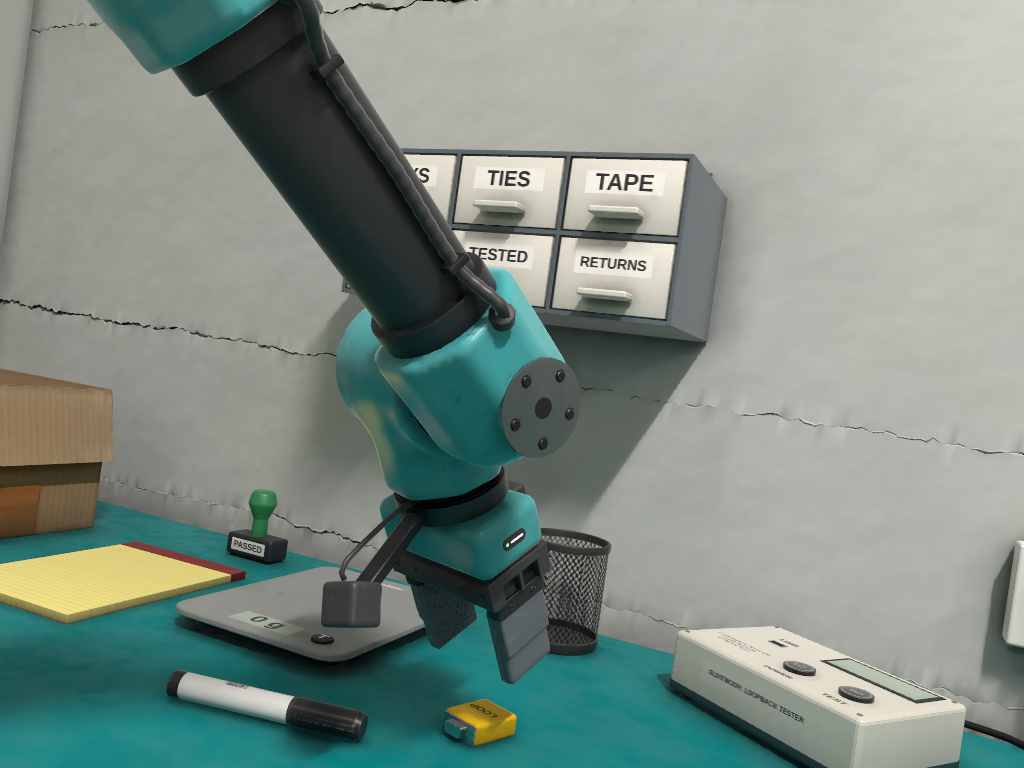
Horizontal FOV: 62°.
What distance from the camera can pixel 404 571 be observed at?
553mm

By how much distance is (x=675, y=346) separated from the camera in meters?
0.857

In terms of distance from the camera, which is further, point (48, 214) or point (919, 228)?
point (48, 214)

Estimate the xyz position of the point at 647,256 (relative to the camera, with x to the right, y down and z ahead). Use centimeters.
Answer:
(11.4, -10.7, 71.8)

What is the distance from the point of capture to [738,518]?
32.42 inches

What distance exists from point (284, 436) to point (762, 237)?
1.990ft

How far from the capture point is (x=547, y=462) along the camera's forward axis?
2.978 feet

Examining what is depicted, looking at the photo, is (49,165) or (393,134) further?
(49,165)

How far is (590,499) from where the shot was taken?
886mm

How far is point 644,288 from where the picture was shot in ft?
2.355

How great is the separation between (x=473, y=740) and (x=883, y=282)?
1.767 ft

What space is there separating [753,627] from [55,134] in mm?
1167

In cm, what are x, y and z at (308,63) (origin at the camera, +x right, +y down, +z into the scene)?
(-7.8, -12.3, 32.7)

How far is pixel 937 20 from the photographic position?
772 mm

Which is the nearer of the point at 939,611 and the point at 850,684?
the point at 850,684

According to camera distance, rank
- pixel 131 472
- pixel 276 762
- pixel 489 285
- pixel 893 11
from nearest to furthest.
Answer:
pixel 489 285, pixel 276 762, pixel 893 11, pixel 131 472

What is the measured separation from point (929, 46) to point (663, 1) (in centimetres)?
26.1

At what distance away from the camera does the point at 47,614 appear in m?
0.676

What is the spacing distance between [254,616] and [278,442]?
38.9 centimetres

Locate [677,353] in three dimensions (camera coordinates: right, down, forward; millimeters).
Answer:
(166, -31, 855)

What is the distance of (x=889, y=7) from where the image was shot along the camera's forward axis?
0.789 m

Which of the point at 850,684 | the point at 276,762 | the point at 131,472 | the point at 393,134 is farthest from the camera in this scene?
the point at 131,472

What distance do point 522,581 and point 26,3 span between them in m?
1.259
